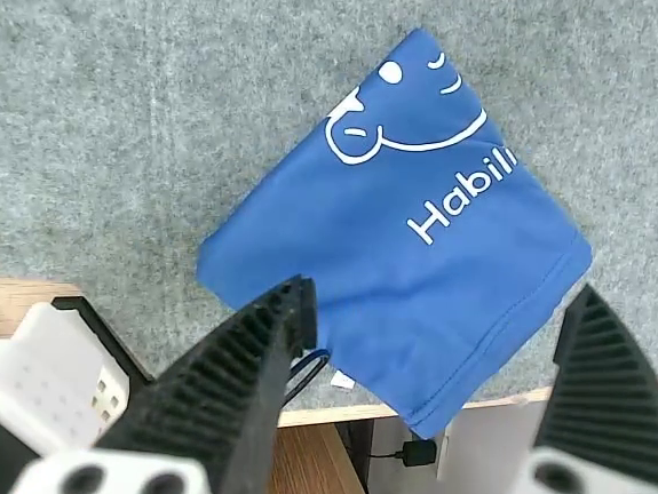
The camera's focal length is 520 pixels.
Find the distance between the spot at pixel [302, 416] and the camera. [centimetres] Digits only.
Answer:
31.4
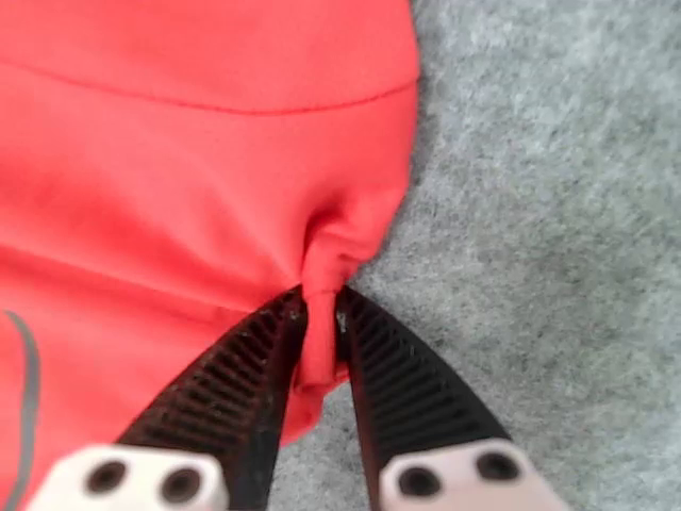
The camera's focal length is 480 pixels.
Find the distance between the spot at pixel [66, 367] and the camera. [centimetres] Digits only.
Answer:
13.3
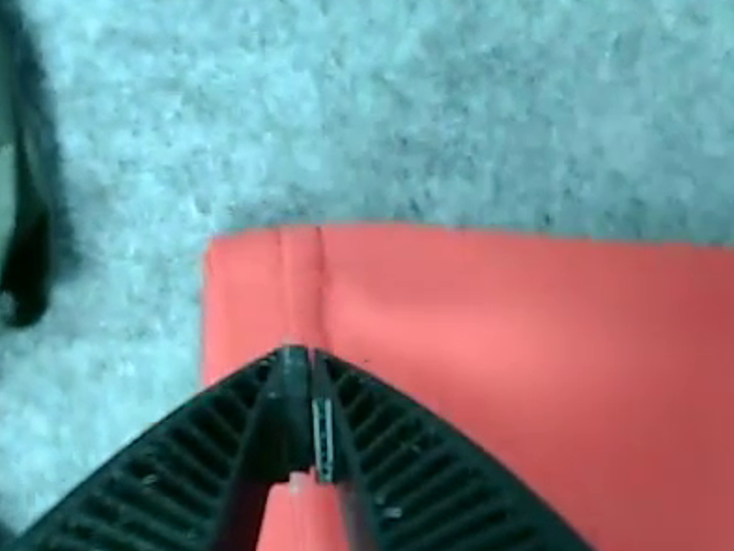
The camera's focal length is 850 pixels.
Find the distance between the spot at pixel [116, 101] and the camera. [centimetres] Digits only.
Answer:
14.8
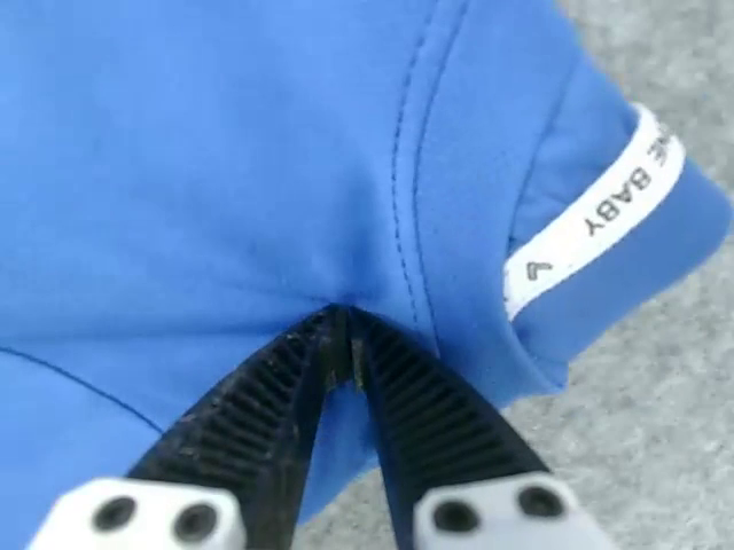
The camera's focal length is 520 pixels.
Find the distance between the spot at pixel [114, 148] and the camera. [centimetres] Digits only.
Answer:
9.9
